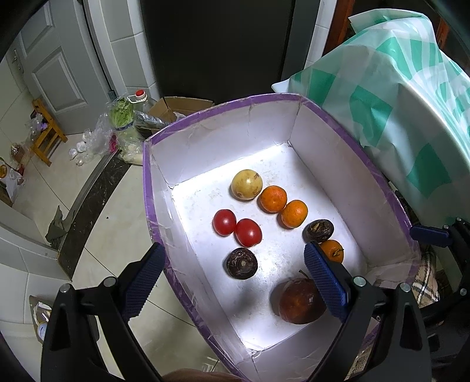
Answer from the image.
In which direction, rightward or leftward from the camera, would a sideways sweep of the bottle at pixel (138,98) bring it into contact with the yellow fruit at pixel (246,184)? rightward
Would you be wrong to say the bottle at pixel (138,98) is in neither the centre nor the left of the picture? yes
